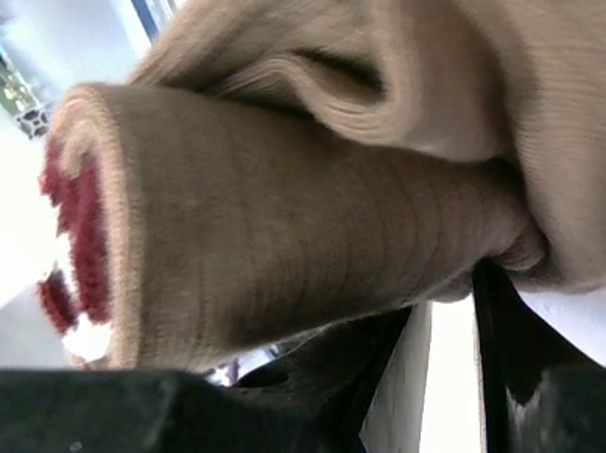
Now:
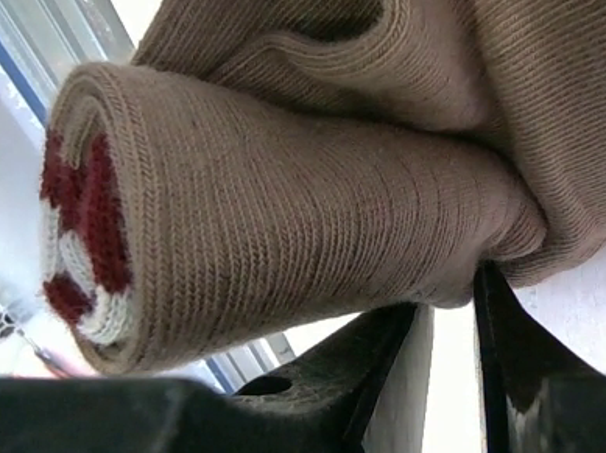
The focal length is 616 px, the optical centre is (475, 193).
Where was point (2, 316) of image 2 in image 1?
[39, 114]
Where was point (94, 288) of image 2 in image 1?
moved
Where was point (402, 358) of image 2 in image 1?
on the gripper
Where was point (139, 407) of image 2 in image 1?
on the gripper
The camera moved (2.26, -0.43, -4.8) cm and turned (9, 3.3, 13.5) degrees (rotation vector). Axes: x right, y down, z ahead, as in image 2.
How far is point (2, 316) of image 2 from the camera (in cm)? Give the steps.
Match in image 1: (39, 114)
Lens distortion: too large to triangulate
Depth by eye ≈ 64.1 cm
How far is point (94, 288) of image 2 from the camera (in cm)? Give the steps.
Match in image 1: it moved, so can't triangulate
Depth by eye ≈ 6.6 cm
